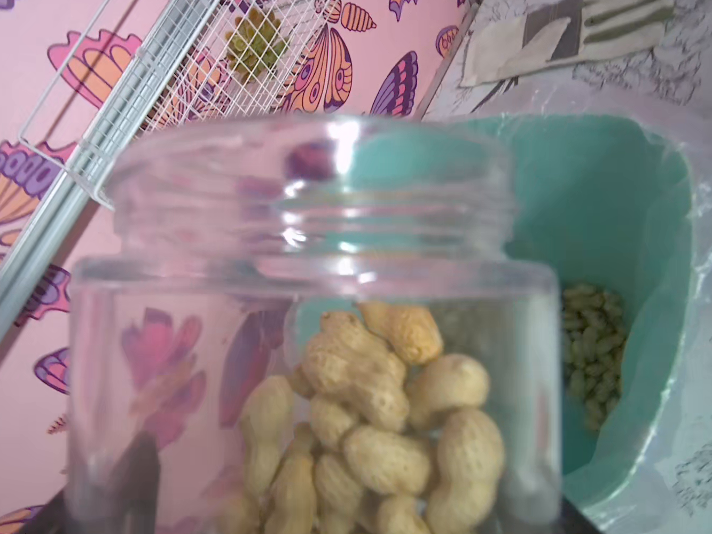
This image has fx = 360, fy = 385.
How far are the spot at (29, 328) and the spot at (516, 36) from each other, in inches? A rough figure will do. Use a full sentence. The distance of the spot at (29, 328) from the spot at (516, 36) is about 31 inches.
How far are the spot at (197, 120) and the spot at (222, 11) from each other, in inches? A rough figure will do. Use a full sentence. The distance of the spot at (197, 120) from the spot at (222, 11) is about 5 inches.
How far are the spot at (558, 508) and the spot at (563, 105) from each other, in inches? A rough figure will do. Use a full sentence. The distance of the spot at (558, 508) from the spot at (563, 105) is about 9 inches.
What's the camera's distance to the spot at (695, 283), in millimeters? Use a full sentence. Along the camera's viewing axis, the spot at (695, 283) is 170 millimeters out.
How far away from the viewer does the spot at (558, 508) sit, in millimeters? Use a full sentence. The camera sees the spot at (558, 508) at a depth of 71 millimeters.
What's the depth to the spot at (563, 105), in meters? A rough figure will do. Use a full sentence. From where the picture was taken, the spot at (563, 105) is about 0.22 meters away.
